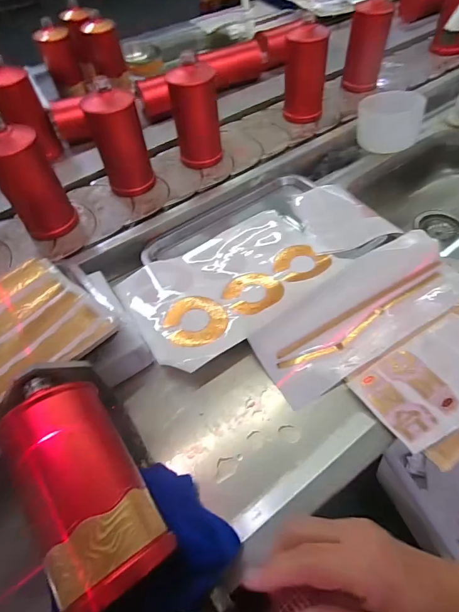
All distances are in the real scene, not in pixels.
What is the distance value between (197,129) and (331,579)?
0.684 metres

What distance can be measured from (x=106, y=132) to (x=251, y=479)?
55.7cm

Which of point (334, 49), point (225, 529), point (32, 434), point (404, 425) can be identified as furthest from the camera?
point (334, 49)

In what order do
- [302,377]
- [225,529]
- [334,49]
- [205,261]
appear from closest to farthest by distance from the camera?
1. [225,529]
2. [302,377]
3. [205,261]
4. [334,49]

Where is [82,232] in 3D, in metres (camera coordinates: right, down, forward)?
(-0.264, -0.133, 0.636)

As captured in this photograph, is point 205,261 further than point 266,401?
Yes

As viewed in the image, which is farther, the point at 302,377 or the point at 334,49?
the point at 334,49

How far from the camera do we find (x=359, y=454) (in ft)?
1.267

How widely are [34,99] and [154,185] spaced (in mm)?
311

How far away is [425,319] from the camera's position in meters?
0.464

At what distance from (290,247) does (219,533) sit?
41.5cm

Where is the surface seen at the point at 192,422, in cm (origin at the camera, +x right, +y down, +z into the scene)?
(-4.3, 13.6, 42.5)

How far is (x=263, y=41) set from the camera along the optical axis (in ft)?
2.880

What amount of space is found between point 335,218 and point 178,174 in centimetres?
32.2

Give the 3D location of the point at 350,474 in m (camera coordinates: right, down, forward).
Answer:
(0.128, 0.177, 0.379)

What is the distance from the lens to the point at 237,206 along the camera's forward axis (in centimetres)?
66.3

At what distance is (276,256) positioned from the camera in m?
0.579

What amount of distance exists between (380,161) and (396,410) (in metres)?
0.537

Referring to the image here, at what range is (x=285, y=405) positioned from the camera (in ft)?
1.393

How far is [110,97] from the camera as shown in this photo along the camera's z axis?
0.563m

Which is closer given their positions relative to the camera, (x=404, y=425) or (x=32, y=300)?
(x=404, y=425)

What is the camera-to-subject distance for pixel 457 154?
0.795 m

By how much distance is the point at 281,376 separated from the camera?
44.5 cm
